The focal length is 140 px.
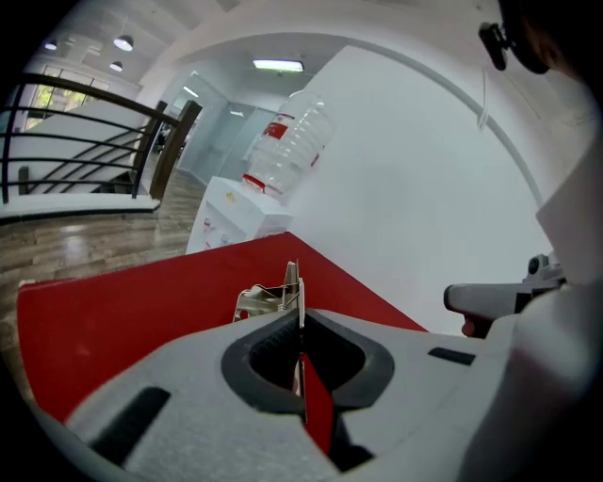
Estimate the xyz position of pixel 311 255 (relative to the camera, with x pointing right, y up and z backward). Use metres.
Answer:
(0.042, -0.070, -0.602)

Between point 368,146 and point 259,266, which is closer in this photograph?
point 259,266

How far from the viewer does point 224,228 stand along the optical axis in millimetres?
478

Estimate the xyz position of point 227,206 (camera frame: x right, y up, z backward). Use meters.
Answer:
(-0.262, 0.116, -0.464)

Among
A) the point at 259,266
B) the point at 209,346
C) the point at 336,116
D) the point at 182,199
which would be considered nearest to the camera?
the point at 209,346

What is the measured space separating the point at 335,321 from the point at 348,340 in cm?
2.3

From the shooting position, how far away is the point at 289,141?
0.440 meters

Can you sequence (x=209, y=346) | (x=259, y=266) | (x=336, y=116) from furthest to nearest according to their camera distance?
(x=336, y=116) > (x=259, y=266) > (x=209, y=346)

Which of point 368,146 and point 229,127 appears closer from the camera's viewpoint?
point 368,146

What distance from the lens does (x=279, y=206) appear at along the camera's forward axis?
0.601 m

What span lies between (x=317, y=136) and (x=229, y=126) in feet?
13.590

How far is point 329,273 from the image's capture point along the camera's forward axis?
0.541 m

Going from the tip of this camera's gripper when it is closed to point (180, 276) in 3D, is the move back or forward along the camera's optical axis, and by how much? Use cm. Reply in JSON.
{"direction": "forward", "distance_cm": 6.4}

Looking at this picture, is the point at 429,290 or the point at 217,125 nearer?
the point at 429,290

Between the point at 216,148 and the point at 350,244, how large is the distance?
14.158ft

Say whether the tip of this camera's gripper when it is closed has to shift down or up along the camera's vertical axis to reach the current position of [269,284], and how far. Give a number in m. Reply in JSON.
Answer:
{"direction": "down", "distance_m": 0.043}

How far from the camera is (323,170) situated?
2.116ft

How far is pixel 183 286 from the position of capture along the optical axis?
16.4 centimetres

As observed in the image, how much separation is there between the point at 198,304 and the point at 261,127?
3.884 meters

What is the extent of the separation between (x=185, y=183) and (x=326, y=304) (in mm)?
3740

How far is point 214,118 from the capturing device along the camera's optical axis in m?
2.931

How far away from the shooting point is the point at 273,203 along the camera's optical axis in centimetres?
55.5

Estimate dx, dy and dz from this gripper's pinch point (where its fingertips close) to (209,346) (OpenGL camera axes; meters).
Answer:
(-0.050, 0.004, 0.061)

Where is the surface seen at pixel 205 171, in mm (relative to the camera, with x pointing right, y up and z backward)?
(-2634, 1865, -3267)

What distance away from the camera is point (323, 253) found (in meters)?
0.697

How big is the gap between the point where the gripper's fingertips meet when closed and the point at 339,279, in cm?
47.7

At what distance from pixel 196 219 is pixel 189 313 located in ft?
1.700
